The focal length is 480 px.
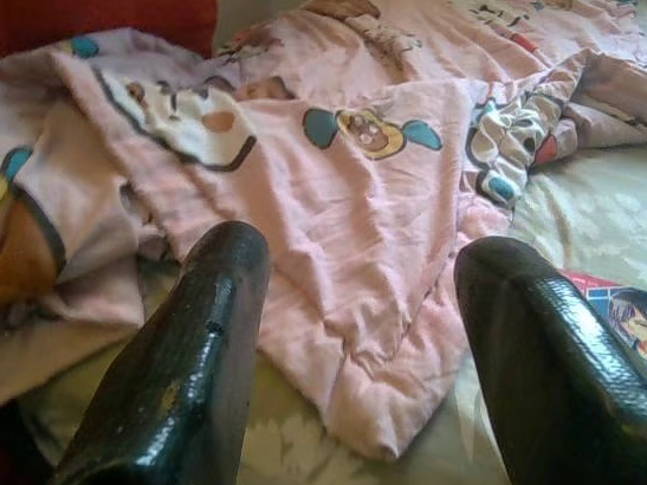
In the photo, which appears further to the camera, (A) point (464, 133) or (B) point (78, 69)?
(A) point (464, 133)

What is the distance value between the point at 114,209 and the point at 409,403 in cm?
24.6

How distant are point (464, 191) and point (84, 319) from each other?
0.355m

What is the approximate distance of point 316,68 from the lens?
0.658m

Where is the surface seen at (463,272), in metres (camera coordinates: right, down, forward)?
(0.030, 0.006, 0.100)

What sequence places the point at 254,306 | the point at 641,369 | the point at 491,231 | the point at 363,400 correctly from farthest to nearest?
the point at 491,231
the point at 363,400
the point at 254,306
the point at 641,369

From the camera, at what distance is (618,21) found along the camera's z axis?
963 mm

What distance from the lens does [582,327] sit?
0.210 ft

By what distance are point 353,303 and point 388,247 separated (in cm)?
6.5

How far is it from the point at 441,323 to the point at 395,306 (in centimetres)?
3.5

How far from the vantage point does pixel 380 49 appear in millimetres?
734

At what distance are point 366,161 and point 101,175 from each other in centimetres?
23.4

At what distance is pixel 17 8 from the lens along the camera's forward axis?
0.478m

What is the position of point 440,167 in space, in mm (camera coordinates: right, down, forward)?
(118, -75, 477)

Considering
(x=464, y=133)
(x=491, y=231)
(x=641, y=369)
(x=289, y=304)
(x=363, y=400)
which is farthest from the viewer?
(x=464, y=133)

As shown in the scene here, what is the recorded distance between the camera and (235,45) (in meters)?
0.829

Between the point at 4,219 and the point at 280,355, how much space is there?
0.206 m

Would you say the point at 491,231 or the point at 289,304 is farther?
the point at 491,231

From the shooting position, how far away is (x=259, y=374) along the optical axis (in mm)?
338

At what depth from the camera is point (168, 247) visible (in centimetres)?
37.2

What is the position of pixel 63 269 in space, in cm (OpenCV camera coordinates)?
(-17.8, 1.8, 32.7)

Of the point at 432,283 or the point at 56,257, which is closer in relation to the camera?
the point at 56,257

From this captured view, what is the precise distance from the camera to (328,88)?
0.610 m
